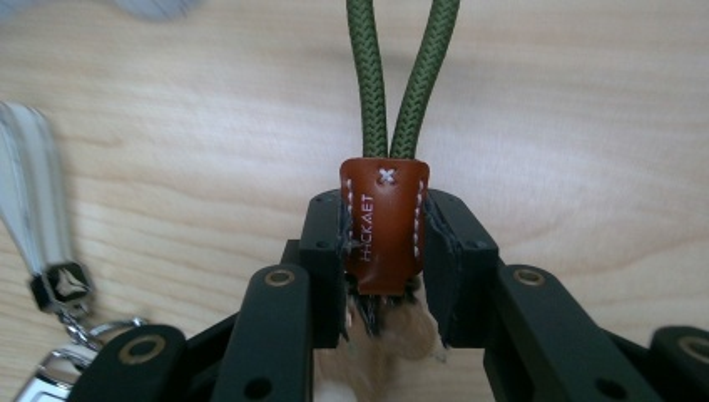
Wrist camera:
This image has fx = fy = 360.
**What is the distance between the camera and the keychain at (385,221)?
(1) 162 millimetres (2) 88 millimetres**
2

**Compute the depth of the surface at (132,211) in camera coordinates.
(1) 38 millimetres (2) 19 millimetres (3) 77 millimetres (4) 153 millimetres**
4

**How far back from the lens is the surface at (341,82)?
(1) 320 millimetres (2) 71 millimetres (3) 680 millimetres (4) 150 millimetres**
4

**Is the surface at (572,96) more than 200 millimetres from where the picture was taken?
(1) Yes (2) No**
2

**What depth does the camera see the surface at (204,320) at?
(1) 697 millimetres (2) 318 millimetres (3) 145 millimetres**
3

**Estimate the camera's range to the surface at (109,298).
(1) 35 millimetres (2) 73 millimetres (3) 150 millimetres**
3

